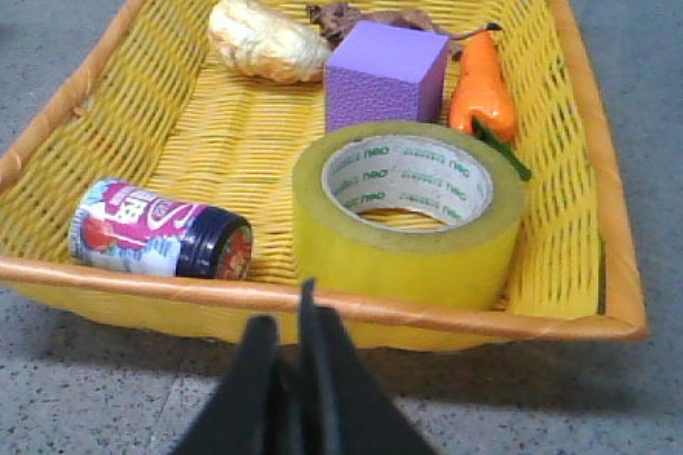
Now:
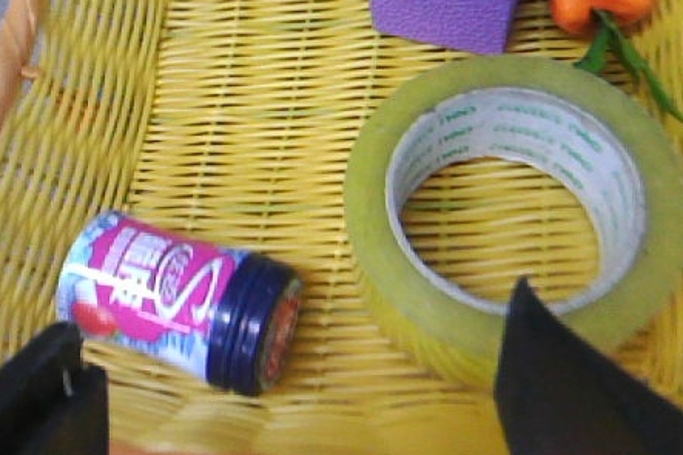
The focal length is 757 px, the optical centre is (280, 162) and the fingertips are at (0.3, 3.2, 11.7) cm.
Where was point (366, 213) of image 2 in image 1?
[307, 180]
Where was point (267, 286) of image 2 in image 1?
[226, 219]
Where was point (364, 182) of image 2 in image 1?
[307, 167]
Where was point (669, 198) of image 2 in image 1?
[510, 188]
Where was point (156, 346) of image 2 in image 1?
[141, 252]
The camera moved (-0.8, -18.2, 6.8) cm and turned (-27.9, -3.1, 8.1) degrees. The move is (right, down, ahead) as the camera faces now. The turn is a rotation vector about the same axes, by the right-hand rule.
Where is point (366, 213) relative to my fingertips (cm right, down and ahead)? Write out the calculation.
Same point in image 1: (307, 180)
Lens distortion: small
With the camera's turn undone = (307, 180) rotated by (27.9, 3.1, -8.1) degrees = (328, -223)
Disparity in y = -223 - 213 = -436 px
Pixels from centre = -223 - 162 = -385 px
Depth = (focal length * move down - pixels from centre * move ahead) / disparity = (757 * (-18.2) - (-385) * 6.8) / (-436) = (-13777.4 - (-2618)) / (-436) = -11159.4 / (-436) = 25.6 cm
Right of the camera = (x - centre x) * depth / focal length = (366 - 280) * 25.6 / 757 = 2.9 cm
Down from the camera = (y - centre y) * depth / focal length = (213 - 162) * 25.6 / 757 = 1.7 cm
From the fingertips = (right, down, depth) - fingertips = (2.9, 1.7, 25.6) - (0.3, 3.2, 11.7) = (2.6, -1.5, 13.9) cm
Between the fingers? no
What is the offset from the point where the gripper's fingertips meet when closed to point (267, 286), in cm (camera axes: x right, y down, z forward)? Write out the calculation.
Same point in image 1: (226, 219)
Lens distortion: small
With the camera's turn undone = (226, 219) rotated by (27.9, 3.1, -8.1) degrees = (246, -162)
Disparity in y = -162 - 286 = -448 px
Pixels from centre = -162 - 162 = -324 px
Depth = (focal length * move down - pixels from centre * move ahead) / disparity = (757 * (-18.2) - (-324) * 6.8) / (-448) = (-13777.4 - (-2203.2)) / (-448) = -11574.2 / (-448) = 25.8 cm
Right of the camera = (x - centre x) * depth / focal length = (267 - 280) * 25.8 / 757 = -0.4 cm
Down from the camera = (y - centre y) * depth / focal length = (286 - 162) * 25.8 / 757 = 4.2 cm
From the fingertips = (right, down, depth) - fingertips = (-0.4, 4.2, 25.8) - (0.3, 3.2, 11.7) = (-0.7, 1.0, 14.1) cm
Between the fingers? no
